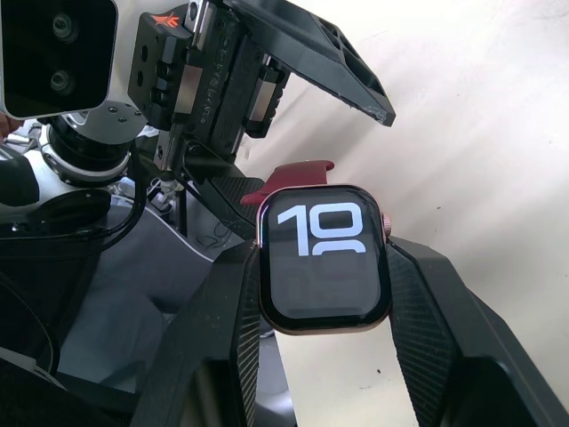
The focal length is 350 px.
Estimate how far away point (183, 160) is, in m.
0.150
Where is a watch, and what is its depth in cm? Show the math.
Pixel: (324, 258)
Opposite edges: (320, 185), (327, 334)
Size in the image = √((327 - 320)² + (334 - 185)²) = 149 px
Physical size ≈ 4.1 cm
Depth = focal length · physical size / size in the image = 350 · 4.1 / 149 = 9.6 cm
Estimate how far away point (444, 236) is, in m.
0.173
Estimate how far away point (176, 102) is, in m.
0.136
